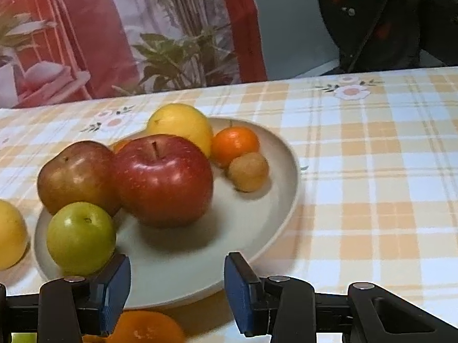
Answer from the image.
What is the depth value of the small mandarin? 281 millimeters
What is the depth value of the yellow citrus? 284 millimeters
What is the depth value of the checked tablecloth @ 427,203? 216 millimeters
What is the depth value of the orange? 170 millimeters
What is the depth value of the darker red-green apple @ 77,178? 263 millimeters
What is the depth value of the green apple @ 80,238? 225 millimeters
